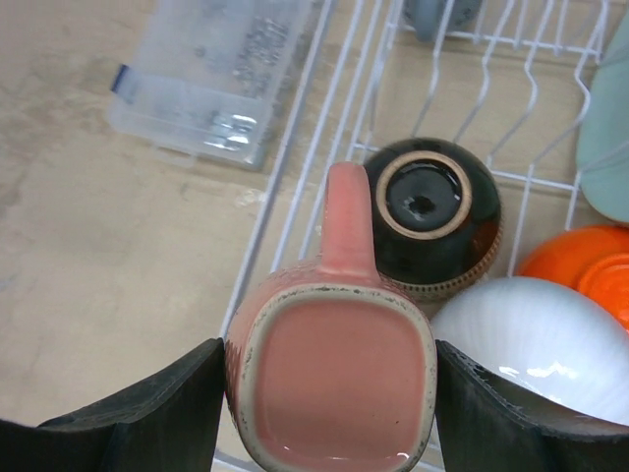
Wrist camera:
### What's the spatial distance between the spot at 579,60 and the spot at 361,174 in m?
0.299

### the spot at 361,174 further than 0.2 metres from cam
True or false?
false

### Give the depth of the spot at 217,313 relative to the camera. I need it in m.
0.347

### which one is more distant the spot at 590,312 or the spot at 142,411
spot at 590,312

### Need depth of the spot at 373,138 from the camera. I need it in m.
0.353

